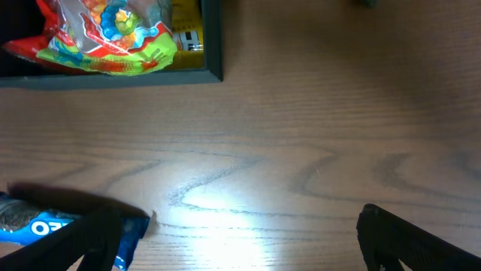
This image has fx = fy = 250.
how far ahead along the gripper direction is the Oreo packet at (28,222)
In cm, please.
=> 11.9
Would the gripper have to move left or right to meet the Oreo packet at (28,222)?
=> left
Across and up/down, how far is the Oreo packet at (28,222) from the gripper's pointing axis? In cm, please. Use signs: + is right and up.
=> -22.0, -11.8
